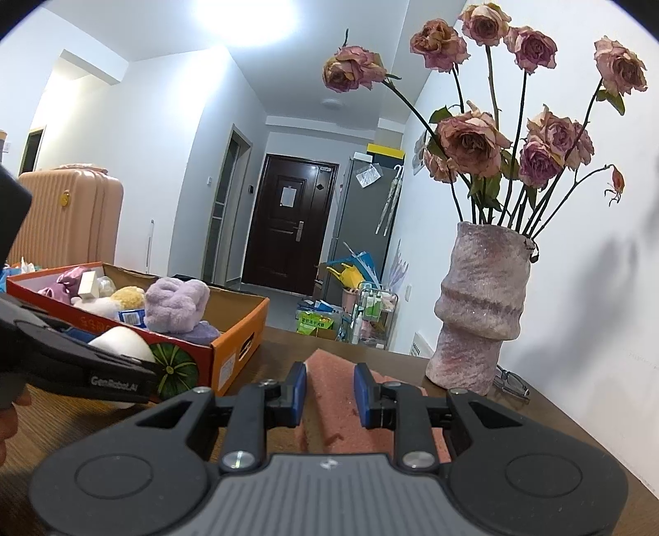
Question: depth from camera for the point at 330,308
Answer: The point at 330,308 sits about 287.8cm away.

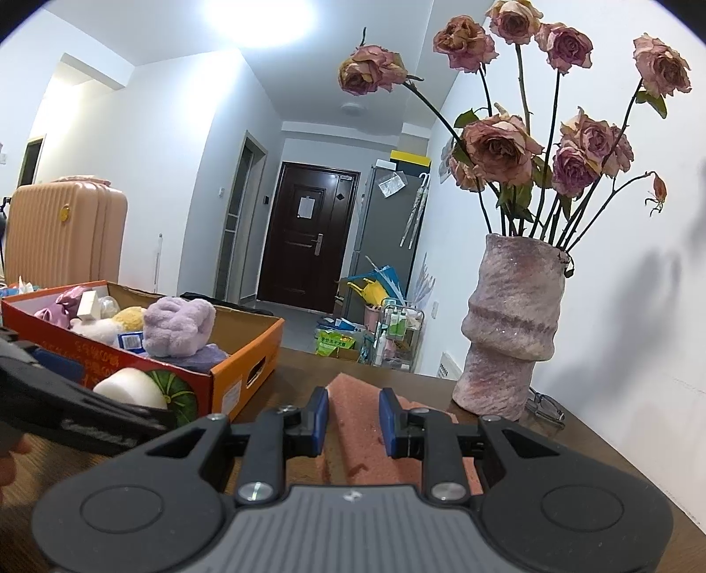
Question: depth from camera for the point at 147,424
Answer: The point at 147,424 sits about 13.3cm away.

